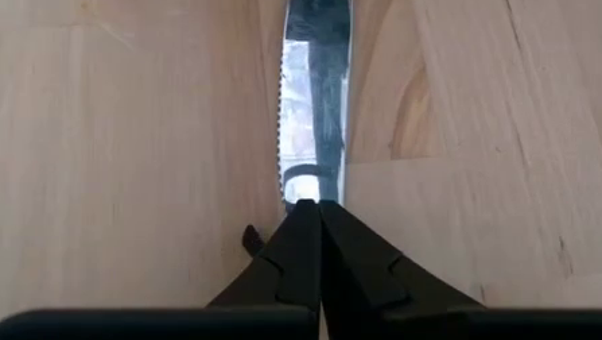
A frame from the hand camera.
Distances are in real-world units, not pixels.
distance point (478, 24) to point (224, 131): 9.0 centimetres.
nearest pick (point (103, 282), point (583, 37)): Point (103, 282).
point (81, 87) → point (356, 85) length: 8.4 centimetres.
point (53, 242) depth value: 11.9 centimetres.
